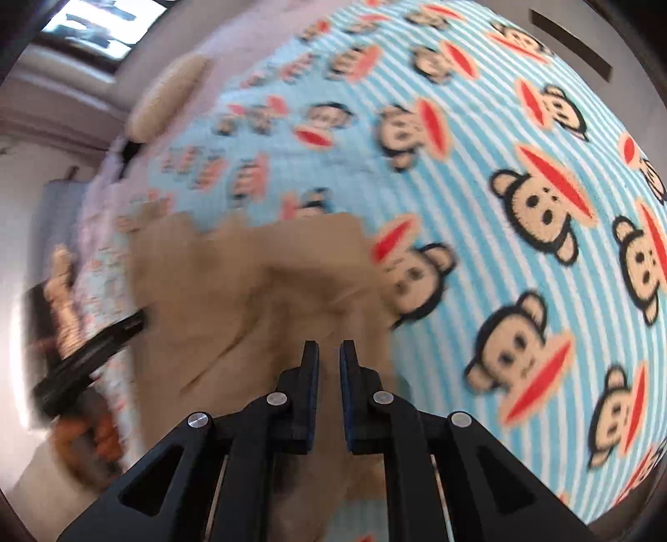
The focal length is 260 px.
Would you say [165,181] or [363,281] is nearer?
[363,281]

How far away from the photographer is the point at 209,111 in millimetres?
424

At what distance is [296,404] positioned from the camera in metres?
0.073

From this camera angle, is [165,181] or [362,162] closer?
[362,162]

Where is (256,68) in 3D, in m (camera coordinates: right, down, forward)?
(-0.142, -0.439, 0.369)

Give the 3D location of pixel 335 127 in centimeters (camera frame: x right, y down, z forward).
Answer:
(1.0, -17.1, 24.3)

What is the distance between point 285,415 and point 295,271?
0.392 feet

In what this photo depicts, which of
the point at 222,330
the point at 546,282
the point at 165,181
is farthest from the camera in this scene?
the point at 165,181

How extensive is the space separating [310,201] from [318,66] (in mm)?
229

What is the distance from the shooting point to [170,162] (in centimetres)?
46.7

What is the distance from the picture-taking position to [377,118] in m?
0.213

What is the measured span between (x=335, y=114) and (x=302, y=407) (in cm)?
28.8

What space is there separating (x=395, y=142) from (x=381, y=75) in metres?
0.108

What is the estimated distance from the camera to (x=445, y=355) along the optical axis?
0.160 m

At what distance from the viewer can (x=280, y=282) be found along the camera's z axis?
0.181 meters

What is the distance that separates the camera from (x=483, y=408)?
0.135 metres

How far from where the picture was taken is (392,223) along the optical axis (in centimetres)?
19.7

